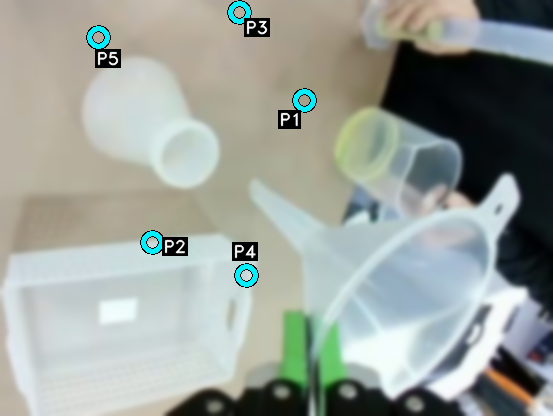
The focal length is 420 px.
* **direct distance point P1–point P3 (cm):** 15
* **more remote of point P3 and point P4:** point P4
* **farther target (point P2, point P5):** point P2
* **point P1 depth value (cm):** 52
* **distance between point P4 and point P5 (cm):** 31
